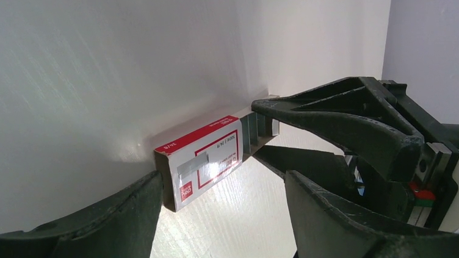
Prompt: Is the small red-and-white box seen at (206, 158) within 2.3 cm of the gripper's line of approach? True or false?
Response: true

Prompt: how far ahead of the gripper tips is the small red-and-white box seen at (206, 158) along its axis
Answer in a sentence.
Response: Along the tool axis, the small red-and-white box seen at (206, 158) sits beyond the tool tip by 0.7 in.

